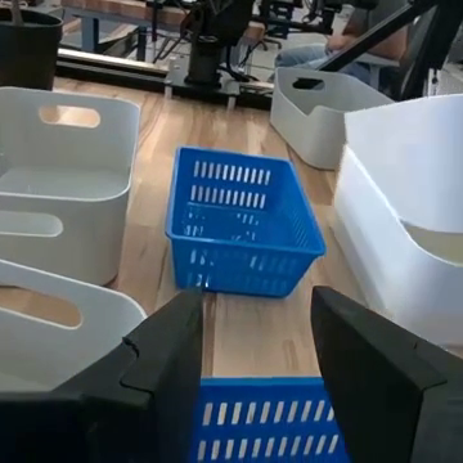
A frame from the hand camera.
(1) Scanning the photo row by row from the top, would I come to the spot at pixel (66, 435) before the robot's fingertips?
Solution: no
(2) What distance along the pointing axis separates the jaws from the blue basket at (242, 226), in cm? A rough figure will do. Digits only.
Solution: 28
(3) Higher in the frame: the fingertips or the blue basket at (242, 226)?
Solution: the blue basket at (242, 226)
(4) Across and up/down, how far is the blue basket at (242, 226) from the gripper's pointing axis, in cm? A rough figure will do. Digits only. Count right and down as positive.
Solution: 1, 7
